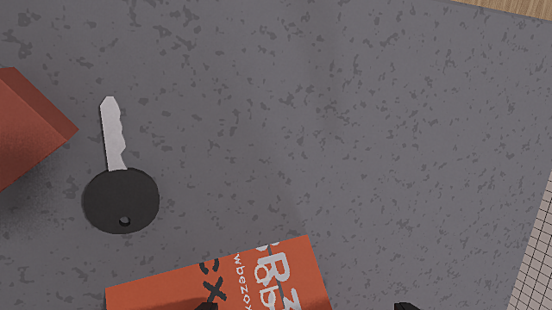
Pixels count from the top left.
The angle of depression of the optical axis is 65°.
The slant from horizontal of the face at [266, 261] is 44°.
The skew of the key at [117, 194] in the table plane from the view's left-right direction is 73°.
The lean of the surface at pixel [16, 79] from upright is 0°.
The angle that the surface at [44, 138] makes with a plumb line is 90°.
